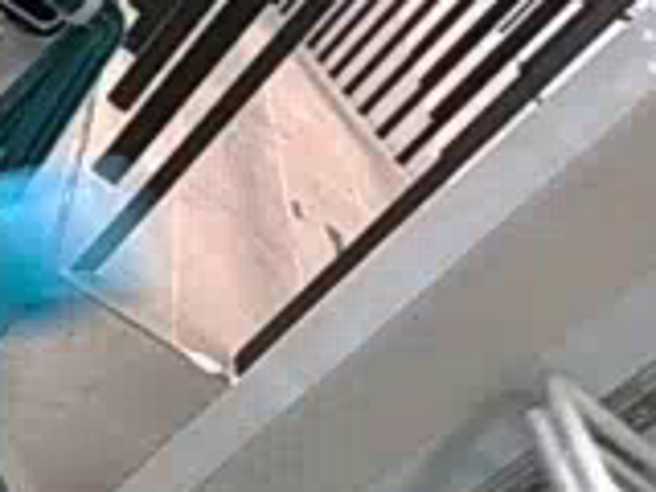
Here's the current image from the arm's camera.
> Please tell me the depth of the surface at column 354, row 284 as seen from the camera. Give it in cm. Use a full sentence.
The distance from the camera to the surface at column 354, row 284 is 31.0cm.
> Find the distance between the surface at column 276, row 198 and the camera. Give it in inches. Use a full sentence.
From the viewpoint of this photo, the surface at column 276, row 198 is 80.7in away.
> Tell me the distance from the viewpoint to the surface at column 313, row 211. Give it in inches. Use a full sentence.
Relative to the camera, the surface at column 313, row 211 sits at a depth of 86.7in.
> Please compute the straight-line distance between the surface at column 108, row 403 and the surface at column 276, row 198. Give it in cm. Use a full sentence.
The estimated distance from the surface at column 276, row 198 to the surface at column 108, row 403 is 102.4cm.
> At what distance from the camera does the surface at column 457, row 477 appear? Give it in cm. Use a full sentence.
The z-distance from the camera to the surface at column 457, row 477 is 32.7cm.
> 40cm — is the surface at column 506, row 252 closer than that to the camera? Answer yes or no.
yes
